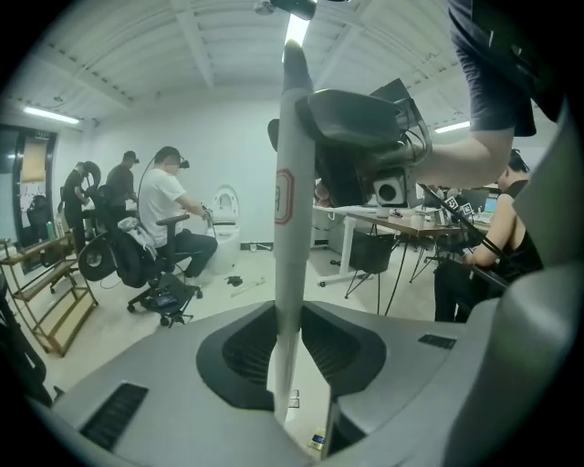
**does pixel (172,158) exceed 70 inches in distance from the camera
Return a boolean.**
false

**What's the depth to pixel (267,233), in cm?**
It's 214.9 centimeters away.

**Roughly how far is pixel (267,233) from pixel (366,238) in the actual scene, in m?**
About 1.401 meters, straight-line.

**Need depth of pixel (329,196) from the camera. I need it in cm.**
I'd say 13.4 centimeters.

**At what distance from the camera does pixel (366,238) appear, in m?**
1.377 meters from the camera.

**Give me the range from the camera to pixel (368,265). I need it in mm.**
1381 millimeters, roughly.

